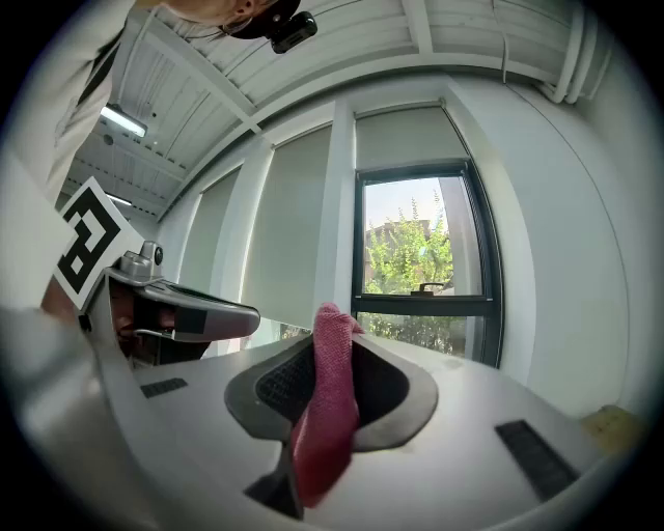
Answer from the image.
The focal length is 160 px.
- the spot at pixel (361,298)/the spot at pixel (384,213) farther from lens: spot at pixel (384,213)
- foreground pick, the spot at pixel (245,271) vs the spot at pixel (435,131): spot at pixel (435,131)
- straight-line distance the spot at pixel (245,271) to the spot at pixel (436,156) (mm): 1576
